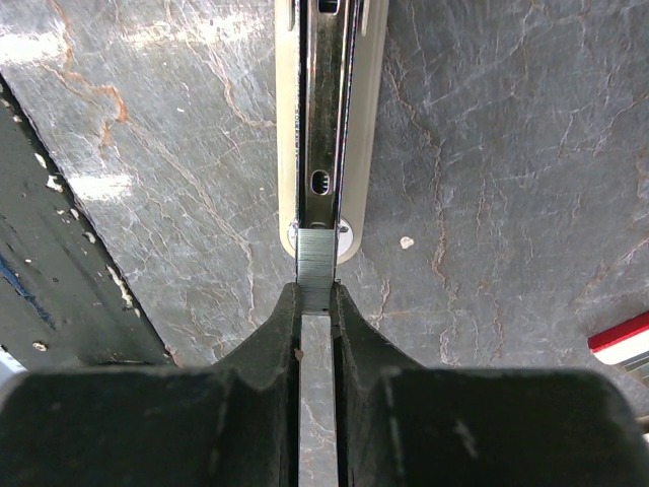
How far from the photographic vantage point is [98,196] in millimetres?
178

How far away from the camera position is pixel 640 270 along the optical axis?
0.604ft

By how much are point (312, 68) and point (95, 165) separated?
11.1cm

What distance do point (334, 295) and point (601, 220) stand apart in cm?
12.3

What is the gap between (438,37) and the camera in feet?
0.407

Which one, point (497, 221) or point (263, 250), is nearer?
point (497, 221)

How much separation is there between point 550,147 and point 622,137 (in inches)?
0.95

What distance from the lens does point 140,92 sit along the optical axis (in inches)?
5.65

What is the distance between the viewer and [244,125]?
14.9cm

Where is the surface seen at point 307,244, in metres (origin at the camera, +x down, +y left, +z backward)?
(0.000, 0.005, -0.135)

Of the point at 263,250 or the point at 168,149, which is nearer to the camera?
the point at 168,149

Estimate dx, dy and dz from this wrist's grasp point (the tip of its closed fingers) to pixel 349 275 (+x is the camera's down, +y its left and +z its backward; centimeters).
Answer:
(-0.2, -1.6, -5.2)

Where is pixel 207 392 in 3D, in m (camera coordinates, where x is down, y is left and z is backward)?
(0.013, 0.010, -0.034)

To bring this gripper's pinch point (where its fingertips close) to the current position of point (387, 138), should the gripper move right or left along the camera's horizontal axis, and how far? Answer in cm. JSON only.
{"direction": "right", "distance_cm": 2.7}

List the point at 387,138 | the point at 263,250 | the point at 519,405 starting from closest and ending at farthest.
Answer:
the point at 519,405, the point at 387,138, the point at 263,250

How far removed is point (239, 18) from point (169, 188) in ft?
0.256

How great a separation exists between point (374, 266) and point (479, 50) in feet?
0.340

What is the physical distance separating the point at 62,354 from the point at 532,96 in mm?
310

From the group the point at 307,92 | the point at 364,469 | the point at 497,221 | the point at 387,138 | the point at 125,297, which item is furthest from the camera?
the point at 125,297

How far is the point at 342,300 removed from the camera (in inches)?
4.87

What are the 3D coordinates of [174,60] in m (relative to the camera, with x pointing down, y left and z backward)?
(-0.063, 0.051, -0.135)

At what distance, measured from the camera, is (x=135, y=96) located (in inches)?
5.69

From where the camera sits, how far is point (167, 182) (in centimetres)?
17.0

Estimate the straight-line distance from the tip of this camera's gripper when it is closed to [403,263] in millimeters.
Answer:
60

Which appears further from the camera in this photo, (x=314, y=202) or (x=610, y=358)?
(x=610, y=358)

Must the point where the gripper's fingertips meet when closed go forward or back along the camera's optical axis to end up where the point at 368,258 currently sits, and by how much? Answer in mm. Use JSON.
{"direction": "forward", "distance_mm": 42}

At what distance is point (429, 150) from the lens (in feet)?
0.495
